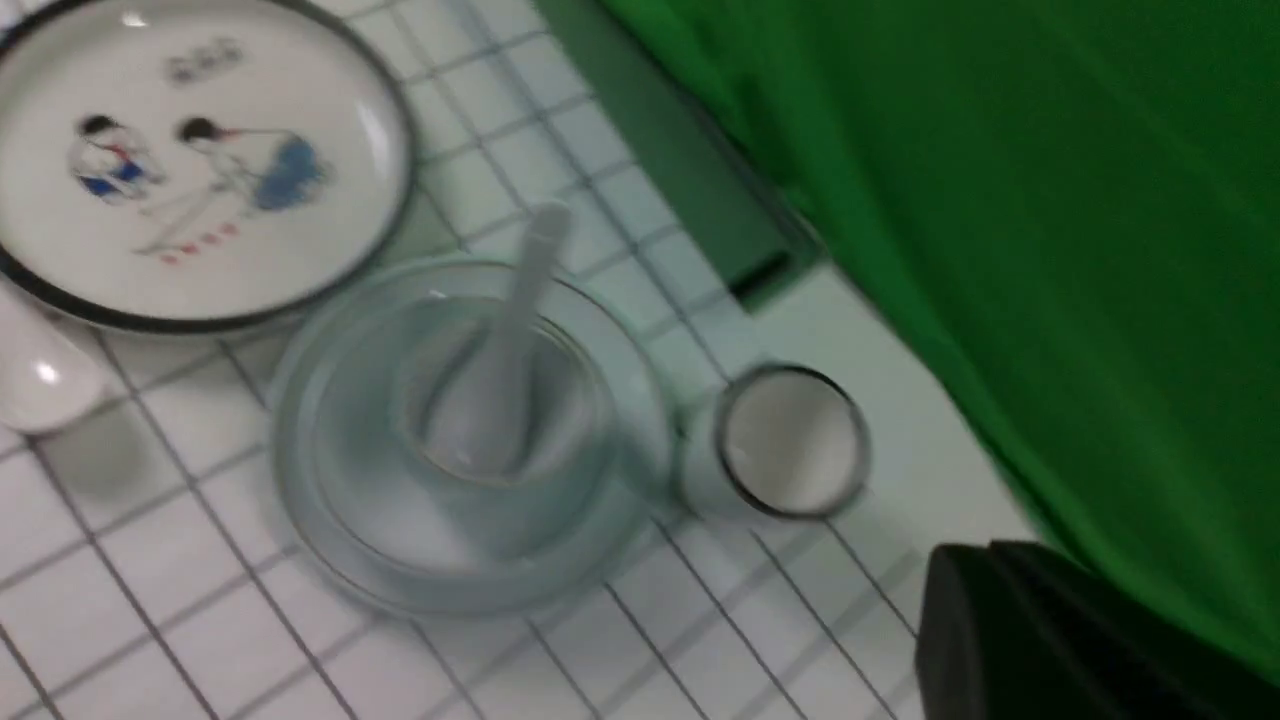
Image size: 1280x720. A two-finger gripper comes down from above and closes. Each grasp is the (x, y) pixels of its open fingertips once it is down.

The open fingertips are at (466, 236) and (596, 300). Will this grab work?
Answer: Yes

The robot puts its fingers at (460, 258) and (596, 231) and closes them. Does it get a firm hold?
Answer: Yes

